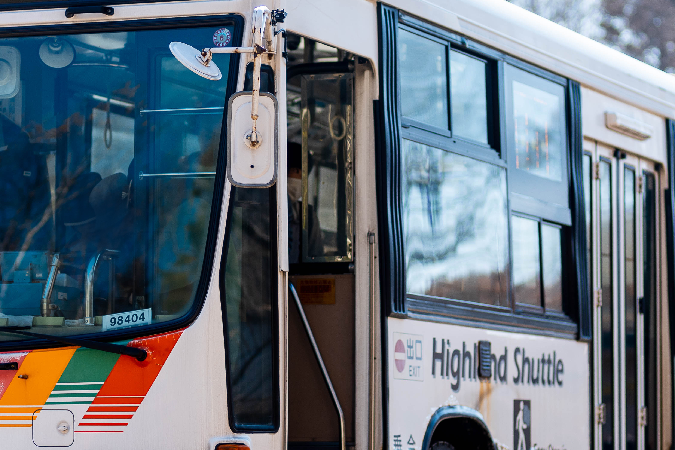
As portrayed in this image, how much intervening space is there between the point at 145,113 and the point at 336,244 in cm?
135

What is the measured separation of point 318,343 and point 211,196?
126cm

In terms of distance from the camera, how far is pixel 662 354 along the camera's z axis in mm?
11589

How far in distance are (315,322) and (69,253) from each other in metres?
1.44

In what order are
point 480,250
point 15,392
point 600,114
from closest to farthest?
point 15,392 < point 480,250 < point 600,114

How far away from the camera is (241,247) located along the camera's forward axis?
22.8 feet

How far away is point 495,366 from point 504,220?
79cm

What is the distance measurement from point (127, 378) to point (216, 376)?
35cm

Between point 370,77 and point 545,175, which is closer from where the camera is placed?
point 370,77

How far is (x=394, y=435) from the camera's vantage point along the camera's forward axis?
313 inches

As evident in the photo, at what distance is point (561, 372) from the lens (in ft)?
32.7

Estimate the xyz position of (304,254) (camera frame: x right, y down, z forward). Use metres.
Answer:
(-0.15, 0.13, 8.01)

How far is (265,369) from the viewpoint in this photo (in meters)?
6.97

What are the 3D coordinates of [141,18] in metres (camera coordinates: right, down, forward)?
(-0.79, -0.83, 7.16)

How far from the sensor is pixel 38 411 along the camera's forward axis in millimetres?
6871

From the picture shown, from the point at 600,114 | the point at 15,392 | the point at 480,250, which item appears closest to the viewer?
the point at 15,392

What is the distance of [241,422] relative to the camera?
22.4 feet

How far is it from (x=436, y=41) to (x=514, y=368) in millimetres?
1797

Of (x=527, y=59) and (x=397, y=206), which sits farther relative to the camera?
(x=527, y=59)

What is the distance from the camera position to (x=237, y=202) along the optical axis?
6934 mm

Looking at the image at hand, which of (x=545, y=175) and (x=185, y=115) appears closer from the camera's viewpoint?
(x=185, y=115)

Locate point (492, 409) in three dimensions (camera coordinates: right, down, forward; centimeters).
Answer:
(78, 93, 904)

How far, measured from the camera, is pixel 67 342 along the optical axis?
687 cm
